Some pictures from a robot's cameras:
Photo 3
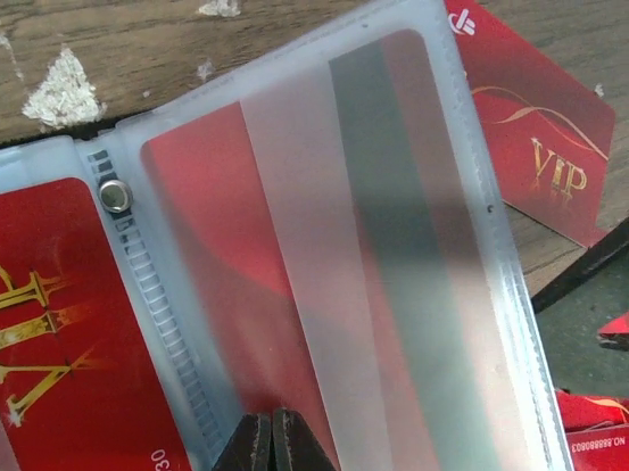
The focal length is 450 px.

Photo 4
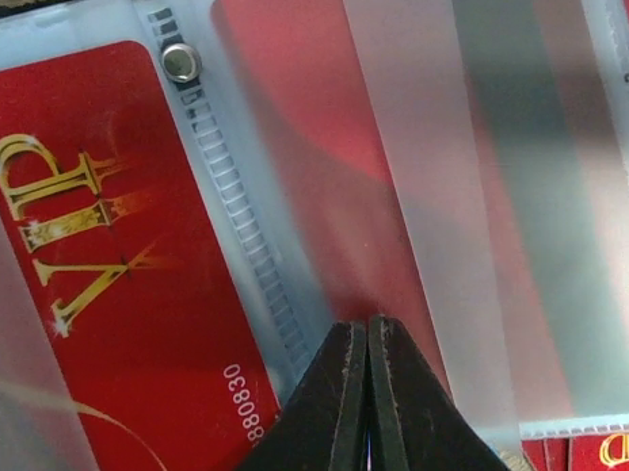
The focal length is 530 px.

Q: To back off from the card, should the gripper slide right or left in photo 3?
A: right
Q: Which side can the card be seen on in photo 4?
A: left
